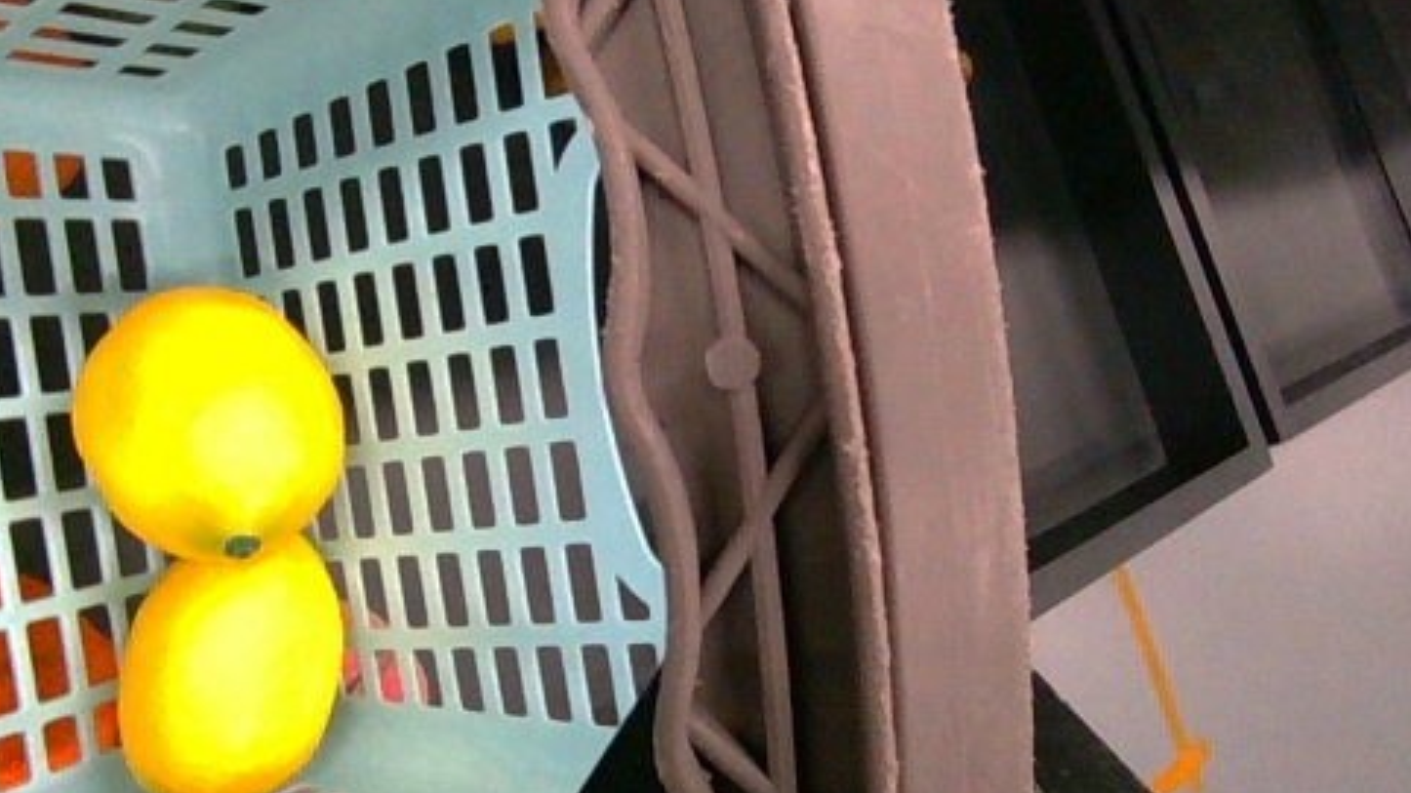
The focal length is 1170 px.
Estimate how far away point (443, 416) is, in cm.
31.0
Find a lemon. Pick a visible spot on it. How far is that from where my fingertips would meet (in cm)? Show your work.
Where the fingertips would meet: pixel (833, 644), depth ~ 10.2 cm
Lemon: pixel (209, 408), depth ~ 28.4 cm
Forward = object depth - fingertip depth = 28.4 - 10.2 = 18.2 cm
Right of the fingertips ~ -13.6 cm
Down from the fingertips ~ -1.9 cm
Total distance = sqrt(forward**2 + right**2 + down**2) = sqrt(18.2**2 + (-13.6)**2 + (-1.9)**2) = 22.8 cm
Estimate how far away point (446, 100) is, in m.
0.29
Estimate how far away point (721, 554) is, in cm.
7.2
